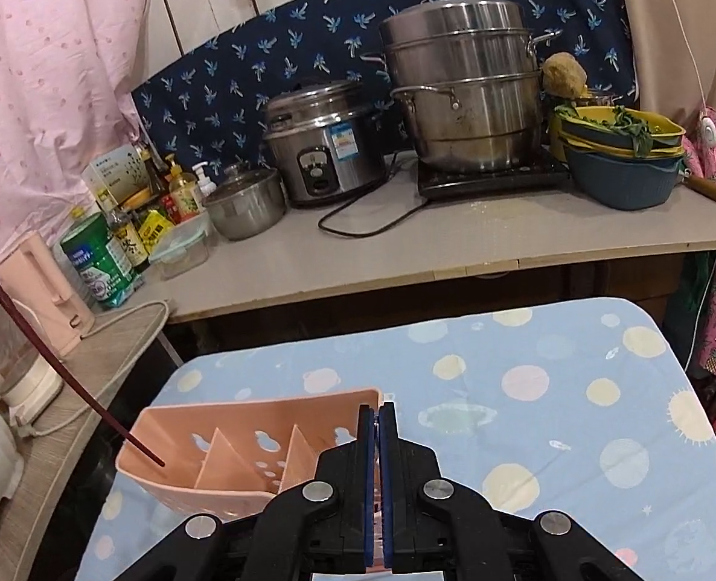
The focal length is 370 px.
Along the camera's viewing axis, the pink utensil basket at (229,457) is 239 mm out.
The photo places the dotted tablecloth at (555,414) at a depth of 292 mm.
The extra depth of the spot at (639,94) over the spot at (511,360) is 263 mm.
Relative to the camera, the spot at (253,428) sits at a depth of 233 mm.
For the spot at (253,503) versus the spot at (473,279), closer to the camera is the spot at (253,503).
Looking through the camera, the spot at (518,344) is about 379 mm away.
